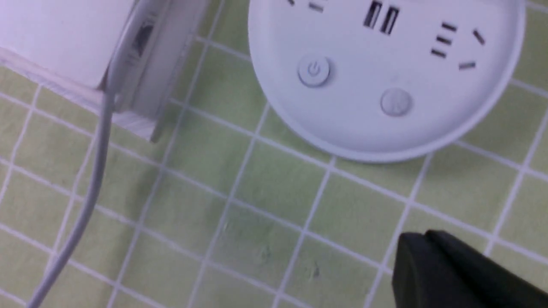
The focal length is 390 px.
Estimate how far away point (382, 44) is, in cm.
18.7
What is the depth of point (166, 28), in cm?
22.5
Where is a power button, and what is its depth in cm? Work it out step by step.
Pixel: (314, 69)
Edges: (313, 54), (313, 87)
Size in pixels = 87 - 54 = 33 px
Physical size ≈ 1.5 cm
Depth = focal length * physical size / size in pixels = 390 * 1.5 / 33 = 17.7 cm
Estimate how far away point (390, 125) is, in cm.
18.8
